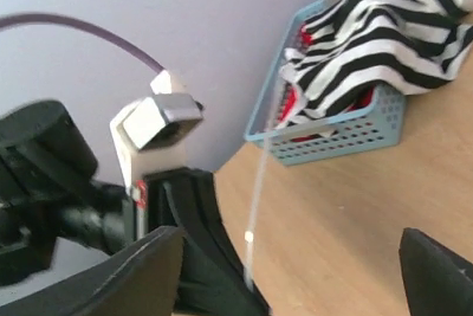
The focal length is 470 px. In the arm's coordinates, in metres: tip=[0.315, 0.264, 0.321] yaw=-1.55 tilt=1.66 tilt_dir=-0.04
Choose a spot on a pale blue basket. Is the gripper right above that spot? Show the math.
Pale blue basket: at (370, 127)
Going straight down, the gripper lands: below the image
Gap right in the image ≈ -0.063 m
Gap up in the image ≈ 0.362 m
Image right, in the arm's axes = (cos(yaw), sin(yaw)) = (cos(-1.55), sin(-1.55)) = (0.021, -1.000)
Image up, in the arm's axes = (-sin(yaw), cos(yaw)) = (1.000, 0.021)
Move = gap right · image right + gap up · image up = -0.063 · (0.021, -1.000) + 0.362 · (1.000, 0.021) = (0.361, 0.071) m
Target = tip + move = (0.315, 0.264) + (0.361, 0.071) = (0.676, 0.335) m
Length of the move = √(0.361² + 0.071²) = 0.368 m
Lined up (within 0.02 m)? 0.368 ≥ 0.02, so no
